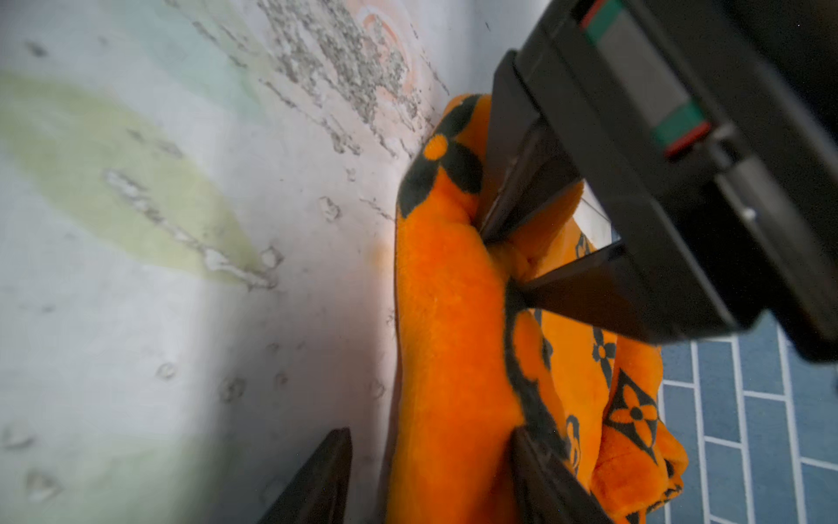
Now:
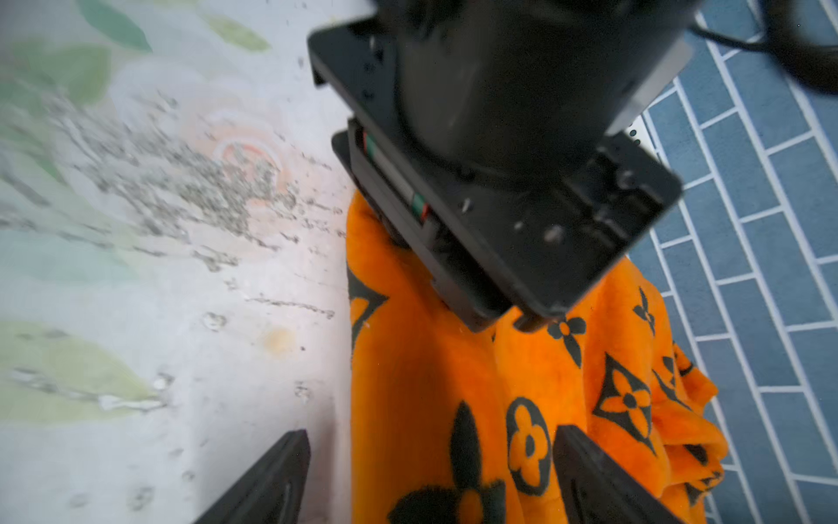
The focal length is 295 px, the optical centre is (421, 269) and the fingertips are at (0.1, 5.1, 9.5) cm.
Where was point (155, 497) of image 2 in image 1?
[246, 392]
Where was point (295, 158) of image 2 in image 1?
[423, 64]
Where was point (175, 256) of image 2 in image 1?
[305, 114]
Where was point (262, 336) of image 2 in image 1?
[368, 246]
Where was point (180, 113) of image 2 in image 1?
out of view
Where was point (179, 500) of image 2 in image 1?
[269, 403]
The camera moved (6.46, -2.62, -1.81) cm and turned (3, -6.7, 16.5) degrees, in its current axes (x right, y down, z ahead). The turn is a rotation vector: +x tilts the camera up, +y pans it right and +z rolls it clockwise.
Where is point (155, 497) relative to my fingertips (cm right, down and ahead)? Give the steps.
Same point in image 1: (246, 392)
Lens distortion: small
Without the rotation = (246, 392) rotated by (-3, 6.7, -16.5) degrees = (328, 442)
Shift in x = 328 − 155 = 173 px
Pixels from centre = 328 − 421 = -93 px
Depth = (focal length × move right − pixels from centre × move ahead) / shift = (295 × 6.46 − (-93) × (-1.81)) / 173 = (1905.7 − 168.33) / 173 = 1737.37 / 173 = 10.0 cm
Right of the camera ≈ -9.1 cm
Down from the camera ≈ 7.2 cm
From the fingertips = (right, down, depth) − fingertips = (-9.1, 7.2, 10.0) − (0.1, 5.1, 9.5) = (-9.2, 2.1, 0.5) cm
Between the fingers? no
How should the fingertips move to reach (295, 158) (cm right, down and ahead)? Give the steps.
Same point in image 1: (423, 64)
Lens distortion: small
Without the rotation = (423, 64) rotated by (-3, 6.7, -16.5) degrees = (402, 89)
Shift in x = 402 − 295 = 107 px
Pixels from centre = 402 − 421 = -19 px
Depth = (focal length × move right − pixels from centre × move ahead) / shift = (295 × 6.46 − (-19) × (-1.81)) / 107 = (1905.7 − 34.39) / 107 = 1871.31 / 107 = 17.5 cm
Right of the camera ≈ -7.6 cm
Down from the camera ≈ -6.2 cm
From the fingertips = (right, down, depth) − fingertips = (-7.6, -6.2, 17.5) − (0.1, 5.1, 9.5) = (-7.7, -11.3, 8.0) cm
Between the fingers? no
